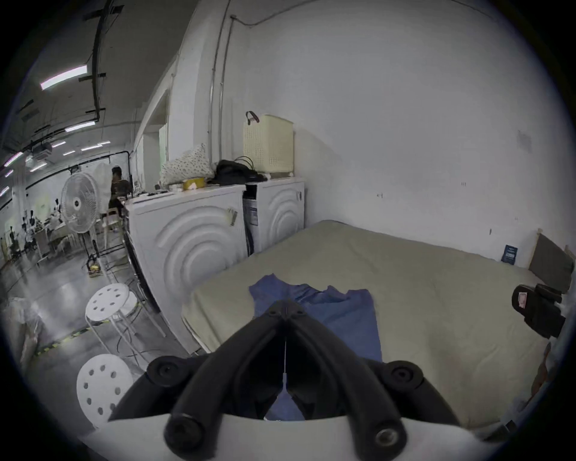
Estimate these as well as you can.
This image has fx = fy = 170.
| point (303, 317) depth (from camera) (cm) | 8.6 |
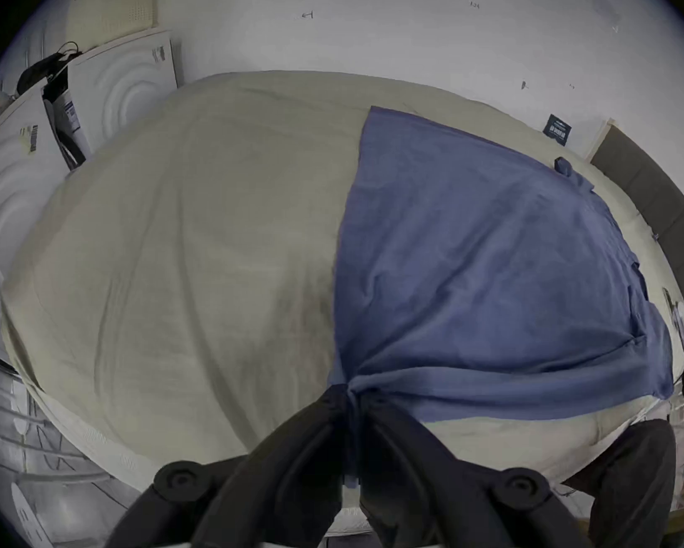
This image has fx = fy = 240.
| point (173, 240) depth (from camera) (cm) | 17.9 |
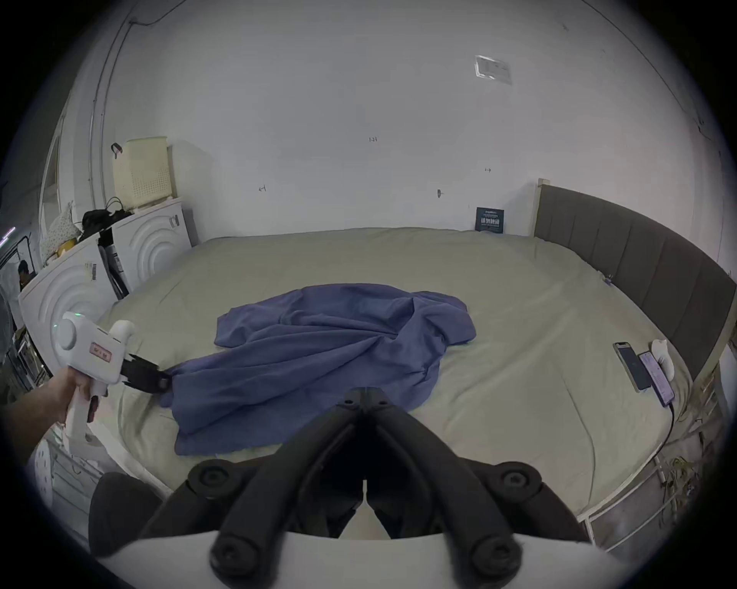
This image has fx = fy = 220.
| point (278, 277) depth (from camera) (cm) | 60.0 |
